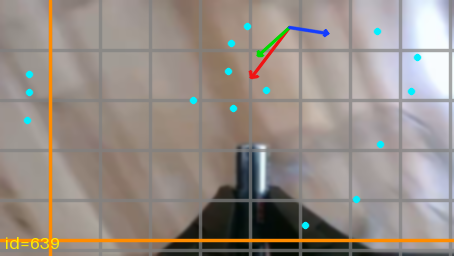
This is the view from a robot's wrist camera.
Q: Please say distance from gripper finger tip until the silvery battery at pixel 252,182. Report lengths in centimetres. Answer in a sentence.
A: From the fingertips, the distance to the silvery battery at pixel 252,182 comes to 1.5 cm.
